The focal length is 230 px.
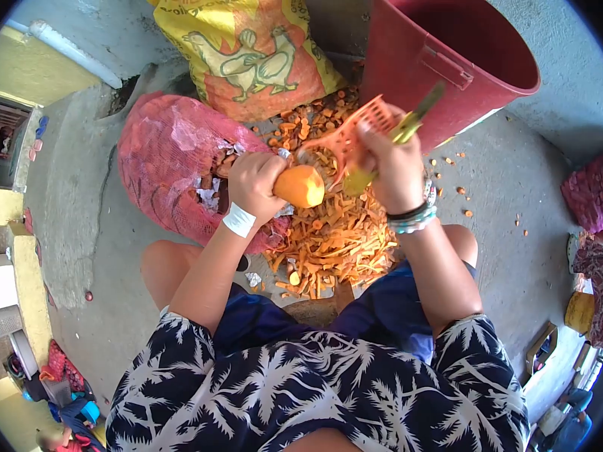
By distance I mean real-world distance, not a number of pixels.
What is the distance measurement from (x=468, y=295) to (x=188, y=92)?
129.1cm

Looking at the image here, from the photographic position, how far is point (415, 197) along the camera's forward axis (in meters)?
0.217

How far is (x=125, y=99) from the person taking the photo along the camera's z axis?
1002 mm

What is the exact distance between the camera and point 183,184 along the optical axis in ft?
2.317

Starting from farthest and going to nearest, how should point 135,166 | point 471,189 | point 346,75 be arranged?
1. point 346,75
2. point 471,189
3. point 135,166

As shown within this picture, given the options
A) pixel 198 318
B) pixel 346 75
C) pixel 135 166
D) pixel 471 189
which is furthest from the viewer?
pixel 346 75

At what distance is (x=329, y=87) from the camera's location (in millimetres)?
727

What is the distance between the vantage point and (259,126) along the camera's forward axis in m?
0.807

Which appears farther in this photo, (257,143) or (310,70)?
(257,143)

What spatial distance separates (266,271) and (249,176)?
0.596 metres

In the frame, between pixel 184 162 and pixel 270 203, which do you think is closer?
pixel 270 203

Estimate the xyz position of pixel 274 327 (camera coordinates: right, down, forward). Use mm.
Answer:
(-49, 187, 396)

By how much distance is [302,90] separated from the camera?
651mm

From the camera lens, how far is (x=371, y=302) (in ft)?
1.214

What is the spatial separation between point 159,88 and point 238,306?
3.707 feet

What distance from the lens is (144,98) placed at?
642 millimetres

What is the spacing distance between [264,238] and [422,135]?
0.585m

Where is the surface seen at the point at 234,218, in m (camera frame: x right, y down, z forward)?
(-0.087, -0.010, 0.292)

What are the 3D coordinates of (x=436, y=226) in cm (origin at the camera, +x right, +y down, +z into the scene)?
(14.8, 0.0, 22.4)

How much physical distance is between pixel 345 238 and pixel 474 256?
0.380 meters

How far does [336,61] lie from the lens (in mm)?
809

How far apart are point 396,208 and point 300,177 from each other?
0.350 ft

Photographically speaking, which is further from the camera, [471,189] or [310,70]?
[471,189]
